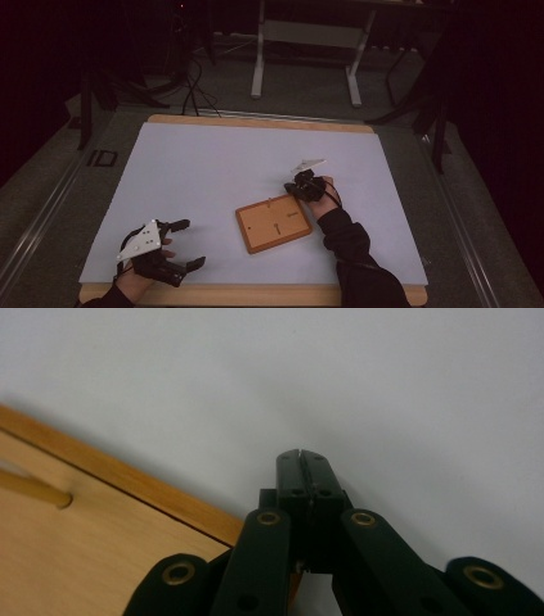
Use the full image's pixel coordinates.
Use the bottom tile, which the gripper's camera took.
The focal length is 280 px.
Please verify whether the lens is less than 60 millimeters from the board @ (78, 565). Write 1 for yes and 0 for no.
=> 0
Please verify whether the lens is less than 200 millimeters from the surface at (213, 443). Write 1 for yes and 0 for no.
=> 1
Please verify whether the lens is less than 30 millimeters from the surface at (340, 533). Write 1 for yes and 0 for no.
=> 0
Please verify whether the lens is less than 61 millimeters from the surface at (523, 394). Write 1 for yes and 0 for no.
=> 0
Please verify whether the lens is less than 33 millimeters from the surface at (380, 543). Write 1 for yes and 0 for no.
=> 0
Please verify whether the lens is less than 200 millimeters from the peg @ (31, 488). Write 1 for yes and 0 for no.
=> 1
